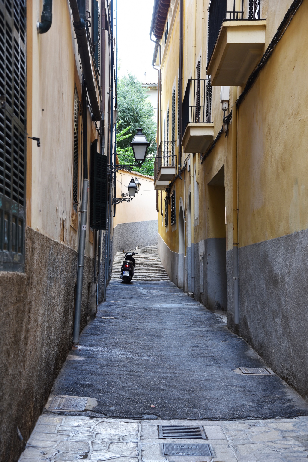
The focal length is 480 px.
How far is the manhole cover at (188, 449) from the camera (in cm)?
373.2
